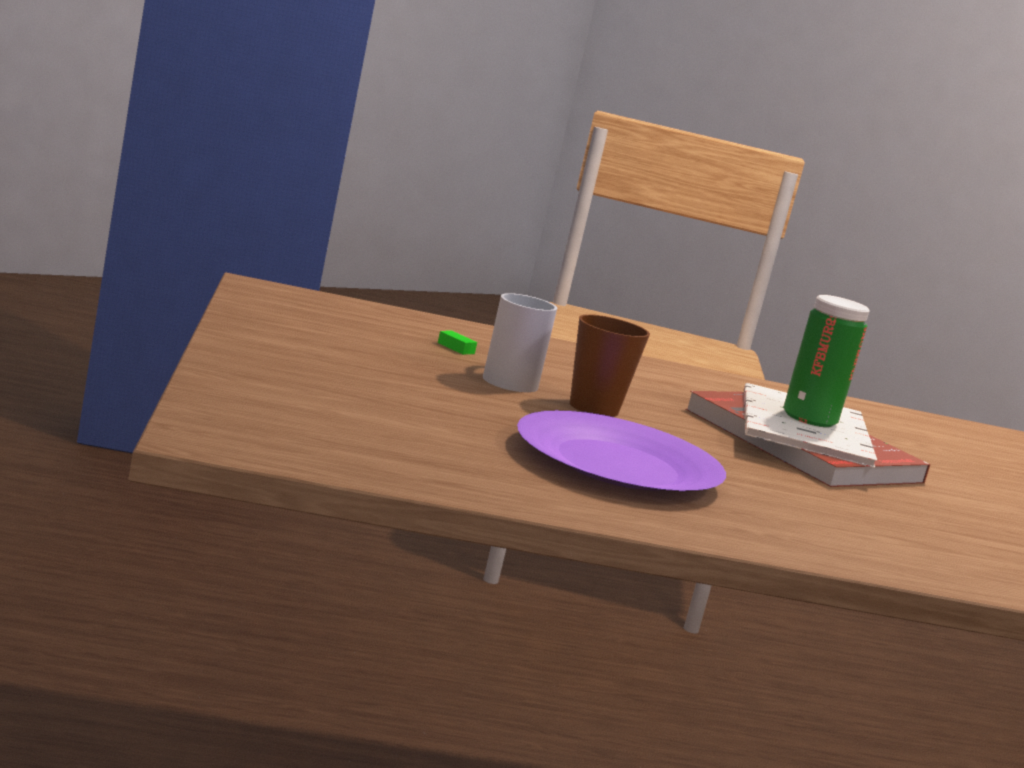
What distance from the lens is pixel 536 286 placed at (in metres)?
5.247

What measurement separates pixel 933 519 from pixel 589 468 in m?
0.403

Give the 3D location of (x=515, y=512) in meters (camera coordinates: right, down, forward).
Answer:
(0.003, 0.117, 1.339)

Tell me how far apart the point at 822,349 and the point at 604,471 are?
373 millimetres

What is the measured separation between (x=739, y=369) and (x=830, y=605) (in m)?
1.423

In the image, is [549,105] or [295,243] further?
[549,105]

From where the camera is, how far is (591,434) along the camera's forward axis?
5.270 ft

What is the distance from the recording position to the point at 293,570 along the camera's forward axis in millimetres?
2578

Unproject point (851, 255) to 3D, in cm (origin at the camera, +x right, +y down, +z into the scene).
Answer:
(97.5, -36.9, 423.8)

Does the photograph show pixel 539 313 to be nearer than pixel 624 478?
No

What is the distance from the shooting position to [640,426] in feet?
5.378

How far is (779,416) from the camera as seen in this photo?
1.757 meters

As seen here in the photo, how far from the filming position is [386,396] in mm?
1596

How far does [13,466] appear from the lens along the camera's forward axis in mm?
2743

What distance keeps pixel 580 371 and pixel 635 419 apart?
3.58 inches

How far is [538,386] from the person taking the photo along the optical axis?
1.759m

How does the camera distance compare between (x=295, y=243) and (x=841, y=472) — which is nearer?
(x=841, y=472)
